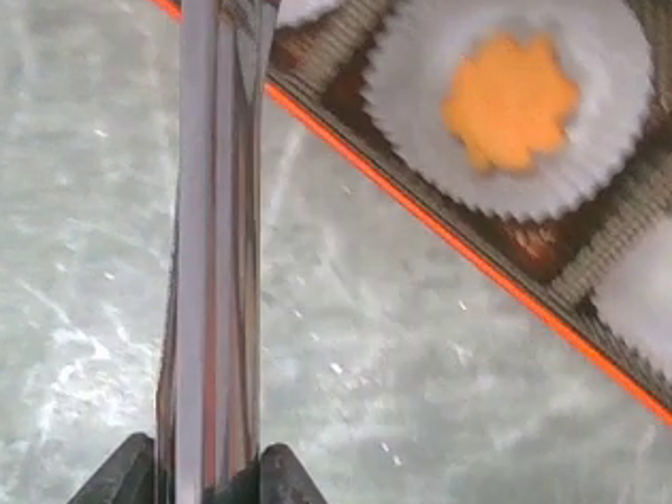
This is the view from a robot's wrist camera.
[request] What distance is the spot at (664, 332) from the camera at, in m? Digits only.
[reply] 0.330
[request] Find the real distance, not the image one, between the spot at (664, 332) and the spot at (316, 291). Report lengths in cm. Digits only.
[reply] 12.4
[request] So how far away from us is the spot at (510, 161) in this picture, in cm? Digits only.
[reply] 30.5
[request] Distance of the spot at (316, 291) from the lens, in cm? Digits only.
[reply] 35.0
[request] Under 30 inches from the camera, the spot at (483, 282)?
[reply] yes
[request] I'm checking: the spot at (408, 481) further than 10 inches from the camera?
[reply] yes
